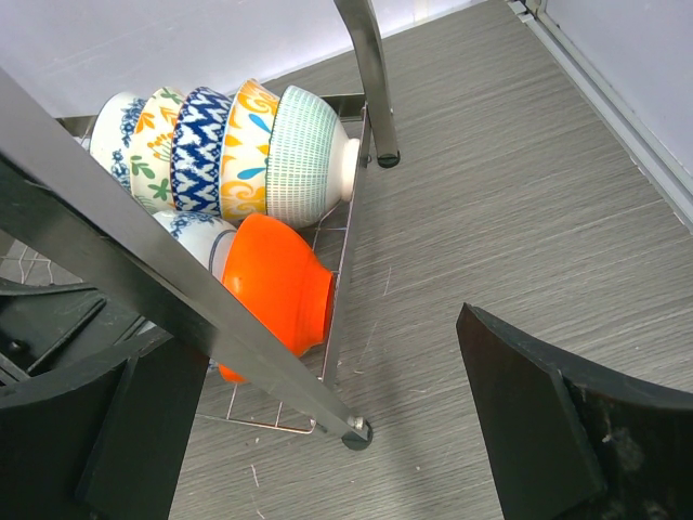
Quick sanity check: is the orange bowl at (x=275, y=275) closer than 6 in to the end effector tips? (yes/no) yes
